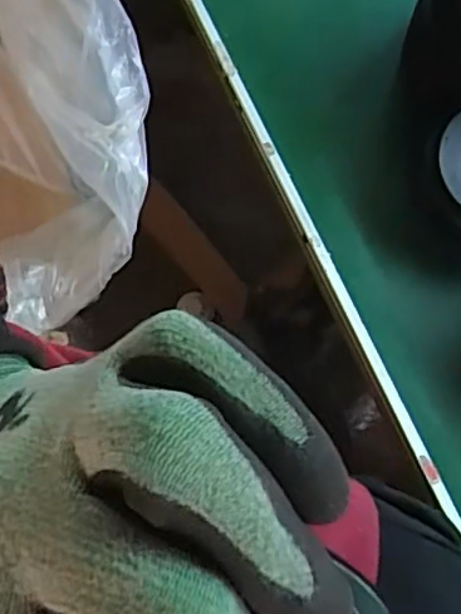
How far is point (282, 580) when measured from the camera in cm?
15.5

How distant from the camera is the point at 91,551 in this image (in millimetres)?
155

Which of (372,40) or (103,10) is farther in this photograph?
(372,40)

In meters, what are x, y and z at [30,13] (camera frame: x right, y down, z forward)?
(-0.180, -0.263, 0.612)

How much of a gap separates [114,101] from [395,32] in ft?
0.909

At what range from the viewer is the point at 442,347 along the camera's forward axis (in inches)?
23.16

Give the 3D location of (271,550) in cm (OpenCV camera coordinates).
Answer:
(0.9, 5.1, 15.7)

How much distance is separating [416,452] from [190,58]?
1064 mm

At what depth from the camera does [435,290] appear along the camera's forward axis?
23.74 inches

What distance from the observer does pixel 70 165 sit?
0.604m

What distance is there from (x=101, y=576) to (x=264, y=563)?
34 millimetres

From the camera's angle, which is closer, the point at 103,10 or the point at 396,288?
the point at 103,10

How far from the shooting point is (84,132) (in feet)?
1.943

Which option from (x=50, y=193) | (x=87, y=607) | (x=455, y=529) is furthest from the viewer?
(x=50, y=193)

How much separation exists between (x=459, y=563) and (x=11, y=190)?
48.0 centimetres

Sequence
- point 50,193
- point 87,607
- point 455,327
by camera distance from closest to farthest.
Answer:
point 87,607
point 455,327
point 50,193

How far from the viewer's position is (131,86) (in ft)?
1.919

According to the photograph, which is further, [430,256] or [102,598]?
[430,256]

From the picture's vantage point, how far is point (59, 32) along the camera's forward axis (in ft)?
1.983

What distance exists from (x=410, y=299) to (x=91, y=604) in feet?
1.624

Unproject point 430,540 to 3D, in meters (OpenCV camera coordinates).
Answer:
(0.139, 0.160, 0.513)

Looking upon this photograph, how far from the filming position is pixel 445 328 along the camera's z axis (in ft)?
1.941

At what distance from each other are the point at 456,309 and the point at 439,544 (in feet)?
0.608
